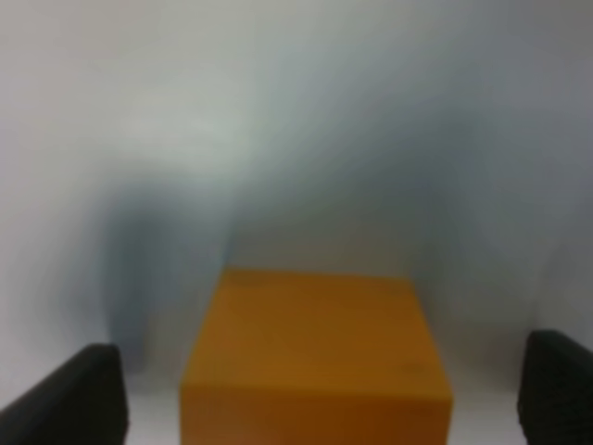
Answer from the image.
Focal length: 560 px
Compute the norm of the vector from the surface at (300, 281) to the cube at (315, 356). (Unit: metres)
0.033 meters
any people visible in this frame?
No, there are no people in view.
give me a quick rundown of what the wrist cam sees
An orange block sits at the bottom centre, between two dark gripper fingertips at the lower corners. Behind it is a plain, greyish surface with soft, blurry shadows. The whole image is a bit out of focus.
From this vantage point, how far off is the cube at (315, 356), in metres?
0.096 meters
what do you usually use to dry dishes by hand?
A dish towel
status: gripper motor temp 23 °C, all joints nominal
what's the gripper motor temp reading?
23 °C
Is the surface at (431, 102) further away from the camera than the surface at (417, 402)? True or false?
true
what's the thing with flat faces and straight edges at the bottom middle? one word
Block
